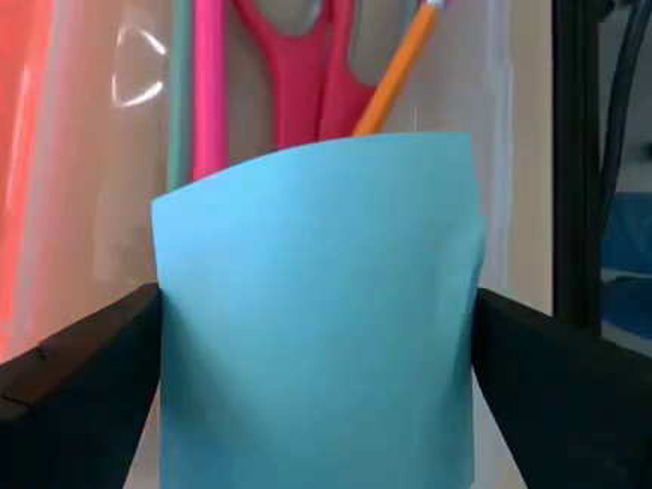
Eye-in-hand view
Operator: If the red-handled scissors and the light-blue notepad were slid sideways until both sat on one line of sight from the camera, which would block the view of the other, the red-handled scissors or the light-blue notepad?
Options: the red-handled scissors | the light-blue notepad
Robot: the light-blue notepad
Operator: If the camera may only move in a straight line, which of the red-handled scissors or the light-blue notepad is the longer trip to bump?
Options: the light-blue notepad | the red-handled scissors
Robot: the red-handled scissors
